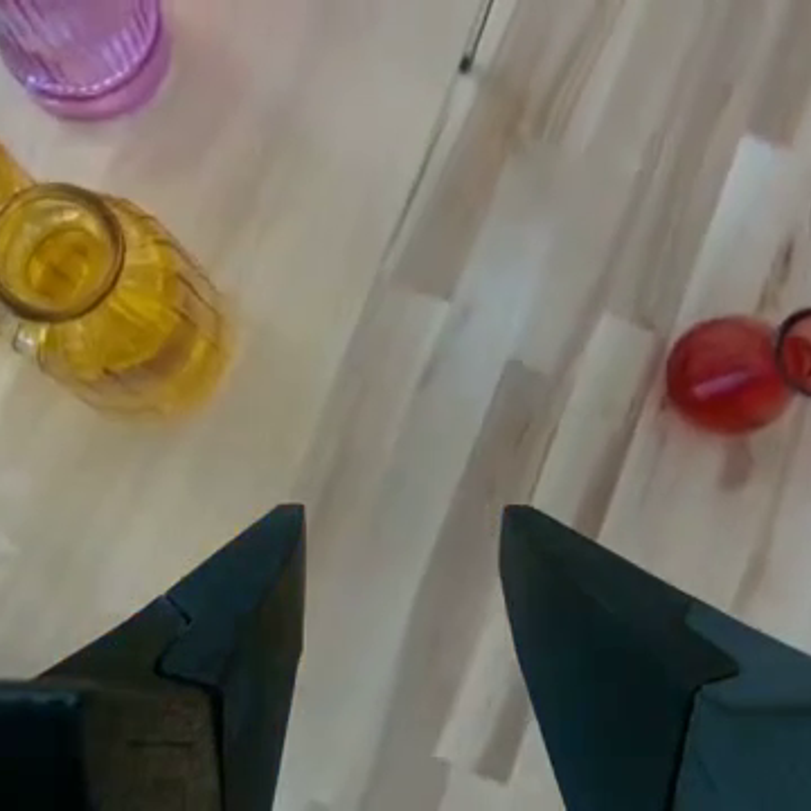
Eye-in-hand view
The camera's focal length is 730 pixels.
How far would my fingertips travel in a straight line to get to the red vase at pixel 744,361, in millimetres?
I estimate 335mm.

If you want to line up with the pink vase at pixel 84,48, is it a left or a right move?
Easy: left.

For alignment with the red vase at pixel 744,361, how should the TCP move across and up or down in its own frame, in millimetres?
Shift 196mm to the right and 49mm down.

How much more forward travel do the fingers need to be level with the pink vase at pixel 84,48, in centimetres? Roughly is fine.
19cm more.

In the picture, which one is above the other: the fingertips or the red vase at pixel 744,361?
The red vase at pixel 744,361 appears above the fingertips in the picture.

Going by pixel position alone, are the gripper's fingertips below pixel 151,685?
No.

